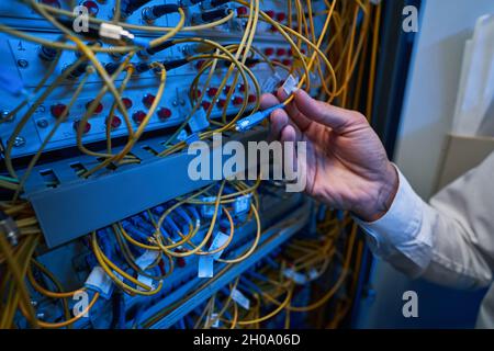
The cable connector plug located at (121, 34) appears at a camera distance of 25.5 centimeters.
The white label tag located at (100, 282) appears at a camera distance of 34.5 centimeters.
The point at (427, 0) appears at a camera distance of 50.9 centimeters.
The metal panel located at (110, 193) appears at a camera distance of 30.9 centimeters.
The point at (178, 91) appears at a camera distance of 40.8 centimeters.
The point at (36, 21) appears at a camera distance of 29.4 centimeters.
